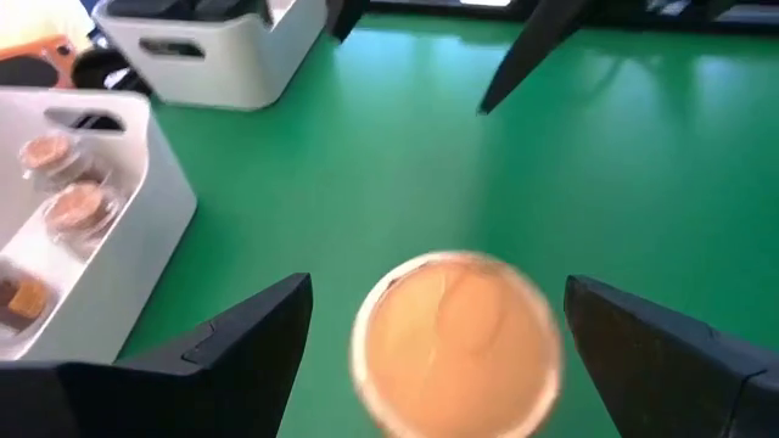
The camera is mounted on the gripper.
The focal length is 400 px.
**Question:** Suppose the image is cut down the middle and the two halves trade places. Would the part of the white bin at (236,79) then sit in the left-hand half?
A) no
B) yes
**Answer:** A)

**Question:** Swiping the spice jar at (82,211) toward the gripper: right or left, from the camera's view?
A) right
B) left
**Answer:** A)

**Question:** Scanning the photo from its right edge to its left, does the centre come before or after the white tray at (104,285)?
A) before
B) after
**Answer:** A)

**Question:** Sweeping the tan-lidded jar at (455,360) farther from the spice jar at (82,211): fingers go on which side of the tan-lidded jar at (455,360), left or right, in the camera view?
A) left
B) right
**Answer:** A)

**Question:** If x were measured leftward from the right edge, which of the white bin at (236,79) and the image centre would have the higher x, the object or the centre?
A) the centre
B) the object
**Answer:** B)

